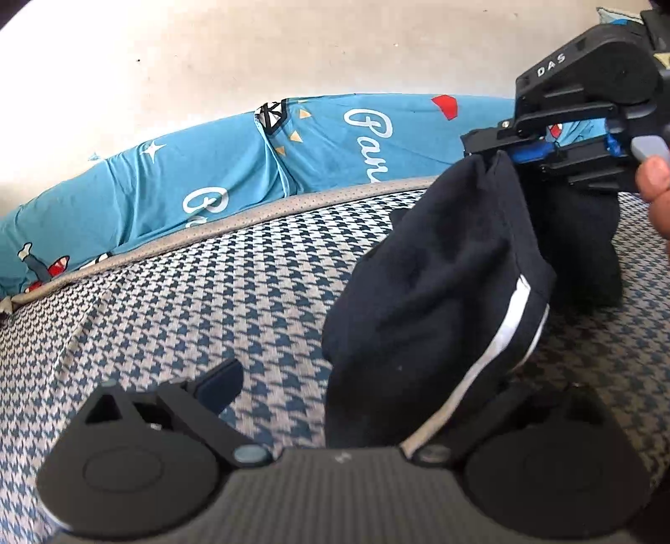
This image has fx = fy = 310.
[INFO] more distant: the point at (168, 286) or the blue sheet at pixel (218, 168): the blue sheet at pixel (218, 168)
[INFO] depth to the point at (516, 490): 4 centimeters
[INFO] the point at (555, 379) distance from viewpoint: 16 centimeters
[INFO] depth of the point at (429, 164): 52 centimeters
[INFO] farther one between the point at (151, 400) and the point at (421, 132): the point at (421, 132)
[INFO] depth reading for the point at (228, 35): 41 centimeters
